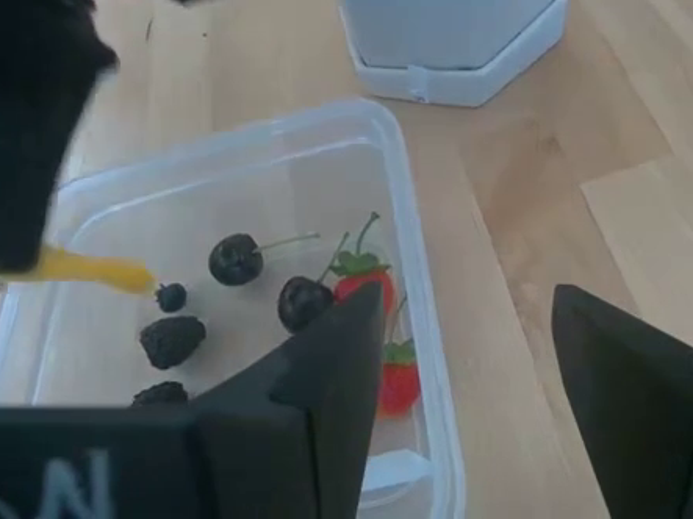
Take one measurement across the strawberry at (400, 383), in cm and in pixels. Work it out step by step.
Actual span ≈ 2.9 cm
Endpoints: (397, 416), (405, 341)
Span in pixels = sqrt((405 - 397)^2 + (416 - 341)^2) = 75 px
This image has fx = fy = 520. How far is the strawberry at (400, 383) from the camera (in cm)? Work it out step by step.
Distance = focal length * actual span / span in pixels = 520 * 2.9 / 75 = 20.1 cm
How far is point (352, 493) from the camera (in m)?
0.083
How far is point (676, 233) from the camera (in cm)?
21.8
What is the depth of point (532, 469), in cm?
18.9
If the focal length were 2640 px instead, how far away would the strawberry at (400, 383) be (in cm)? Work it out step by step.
Distance = focal length * actual span / span in pixels = 2640 * 2.9 / 75 = 102.1 cm
